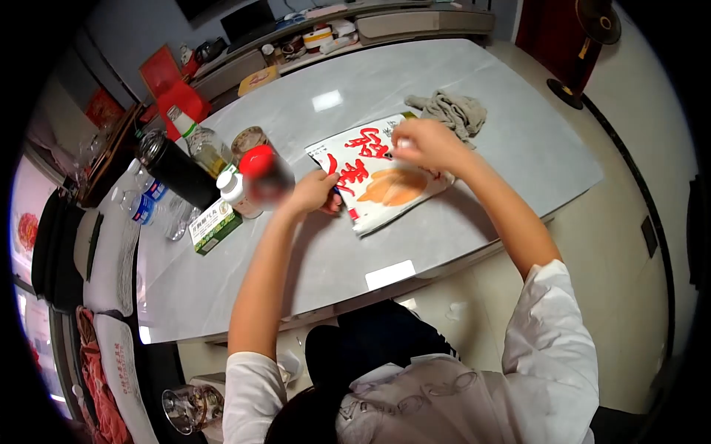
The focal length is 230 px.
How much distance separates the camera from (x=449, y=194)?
37.1 centimetres

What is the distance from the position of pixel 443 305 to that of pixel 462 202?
0.505 m

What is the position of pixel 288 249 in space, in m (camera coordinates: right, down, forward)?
(-0.094, 0.024, 0.298)

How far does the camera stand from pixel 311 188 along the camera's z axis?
1.016 feet

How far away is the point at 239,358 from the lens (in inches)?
9.01

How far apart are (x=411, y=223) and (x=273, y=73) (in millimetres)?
1346

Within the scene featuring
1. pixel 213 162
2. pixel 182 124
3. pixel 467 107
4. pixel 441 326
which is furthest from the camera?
pixel 441 326

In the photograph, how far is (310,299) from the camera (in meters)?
0.348

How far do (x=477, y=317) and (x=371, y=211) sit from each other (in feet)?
2.008

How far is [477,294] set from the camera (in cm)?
69.7

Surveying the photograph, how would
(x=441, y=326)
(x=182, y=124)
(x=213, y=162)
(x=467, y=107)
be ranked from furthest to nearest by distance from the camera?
(x=441, y=326) → (x=213, y=162) → (x=467, y=107) → (x=182, y=124)

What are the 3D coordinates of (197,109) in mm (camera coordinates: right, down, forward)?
(-1167, -893, 1164)

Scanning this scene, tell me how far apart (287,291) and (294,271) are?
0.121 ft

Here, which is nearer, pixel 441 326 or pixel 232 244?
pixel 232 244

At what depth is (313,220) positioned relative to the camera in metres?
0.397

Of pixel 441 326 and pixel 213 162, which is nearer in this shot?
pixel 213 162

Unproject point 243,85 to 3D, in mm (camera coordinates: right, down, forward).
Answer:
(-738, -951, 1108)

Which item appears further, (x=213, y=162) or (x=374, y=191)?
(x=213, y=162)

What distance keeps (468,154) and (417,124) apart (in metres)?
0.079

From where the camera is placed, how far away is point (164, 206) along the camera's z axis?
39.7cm

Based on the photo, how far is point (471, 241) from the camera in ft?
1.126

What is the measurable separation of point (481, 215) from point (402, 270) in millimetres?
170

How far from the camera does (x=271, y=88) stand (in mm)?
595
